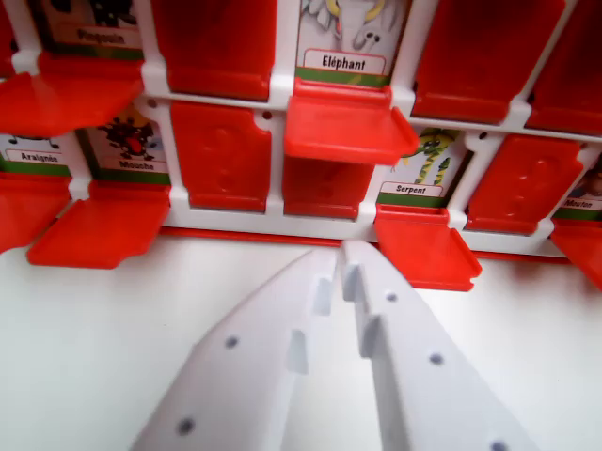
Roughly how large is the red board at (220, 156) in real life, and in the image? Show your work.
Physical size: about 2.7 cm
Edge pixels: (179, 155), (270, 158)
Size in the image = sqrt((270 - 179)^2 + (158 - 155)^2) = 91 px
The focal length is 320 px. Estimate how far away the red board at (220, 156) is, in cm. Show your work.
Distance = focal length * physical size / size in the image = 320 * 2.7 / 91 = 9.5 cm
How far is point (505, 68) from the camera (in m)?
0.079
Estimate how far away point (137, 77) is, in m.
0.081
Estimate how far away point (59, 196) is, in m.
0.103
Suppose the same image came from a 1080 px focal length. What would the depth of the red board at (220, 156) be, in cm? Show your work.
Distance = focal length * physical size / size in the image = 1080 * 2.7 / 91 = 32.0 cm
